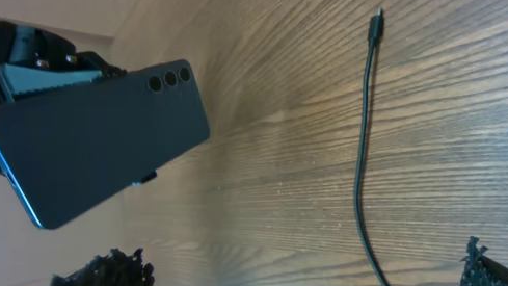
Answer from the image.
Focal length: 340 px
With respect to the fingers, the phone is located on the left.
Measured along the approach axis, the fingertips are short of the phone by 12.0 centimeters.
